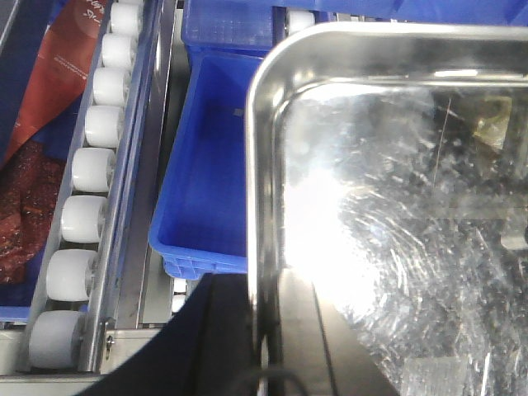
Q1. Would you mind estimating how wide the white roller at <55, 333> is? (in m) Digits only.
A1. 0.026

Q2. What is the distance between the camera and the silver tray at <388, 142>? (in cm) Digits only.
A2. 16.7

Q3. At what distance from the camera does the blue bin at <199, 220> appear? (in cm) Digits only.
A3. 79.0

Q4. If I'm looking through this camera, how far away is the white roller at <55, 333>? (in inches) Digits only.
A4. 8.9

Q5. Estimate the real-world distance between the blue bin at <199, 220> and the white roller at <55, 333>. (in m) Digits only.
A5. 0.565

